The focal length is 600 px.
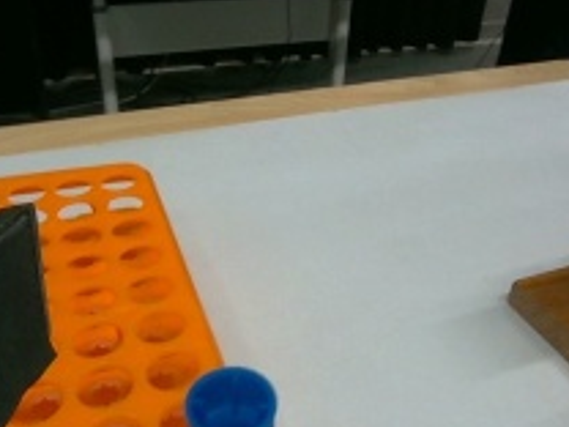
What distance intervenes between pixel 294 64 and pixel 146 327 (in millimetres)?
2278

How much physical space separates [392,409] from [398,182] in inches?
7.79

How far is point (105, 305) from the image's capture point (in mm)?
232

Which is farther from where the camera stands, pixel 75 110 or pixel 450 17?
pixel 450 17

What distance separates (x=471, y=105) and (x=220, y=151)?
247mm

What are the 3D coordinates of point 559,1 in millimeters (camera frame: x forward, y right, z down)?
(1436, 668, -515)

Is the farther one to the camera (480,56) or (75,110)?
(480,56)

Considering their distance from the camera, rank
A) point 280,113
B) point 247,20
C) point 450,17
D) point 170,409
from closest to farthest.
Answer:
1. point 170,409
2. point 280,113
3. point 247,20
4. point 450,17

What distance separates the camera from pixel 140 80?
7.113 feet

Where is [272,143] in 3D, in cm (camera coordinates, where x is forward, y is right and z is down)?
(46.0, -1.0, -5.4)

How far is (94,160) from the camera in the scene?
423 mm

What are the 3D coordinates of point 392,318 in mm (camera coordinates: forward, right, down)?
(301, 55, 53)

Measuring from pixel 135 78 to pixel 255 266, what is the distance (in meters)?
1.995

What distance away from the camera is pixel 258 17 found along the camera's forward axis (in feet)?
6.094

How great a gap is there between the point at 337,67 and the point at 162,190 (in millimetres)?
1644

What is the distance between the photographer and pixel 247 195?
15.51 inches

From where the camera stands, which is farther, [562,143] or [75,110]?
[75,110]

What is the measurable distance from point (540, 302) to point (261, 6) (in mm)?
1702

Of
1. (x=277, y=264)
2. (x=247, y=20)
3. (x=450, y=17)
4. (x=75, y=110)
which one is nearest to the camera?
(x=277, y=264)

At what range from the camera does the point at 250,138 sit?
464mm

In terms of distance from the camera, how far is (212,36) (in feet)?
6.037

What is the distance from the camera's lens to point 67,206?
288 mm

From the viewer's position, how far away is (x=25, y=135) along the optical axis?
1.618 ft
